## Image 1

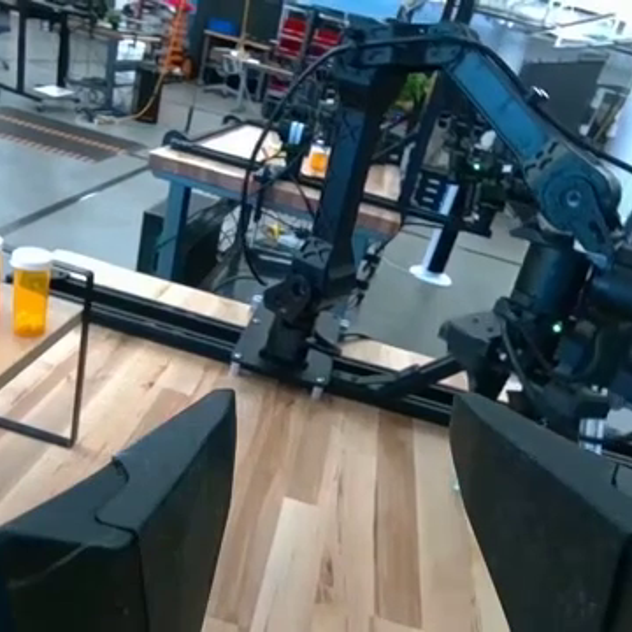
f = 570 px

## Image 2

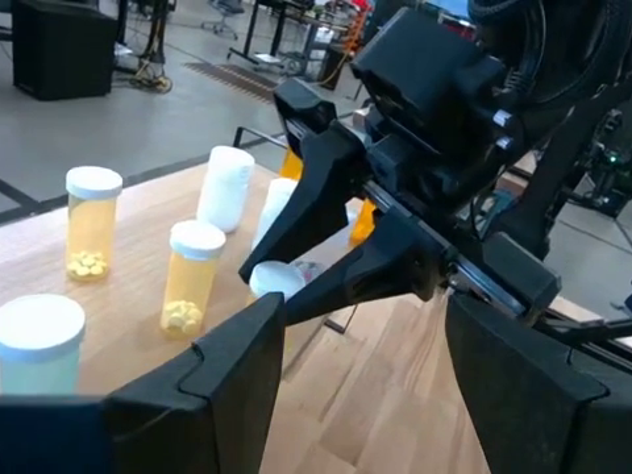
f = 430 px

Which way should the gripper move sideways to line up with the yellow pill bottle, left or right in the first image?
left

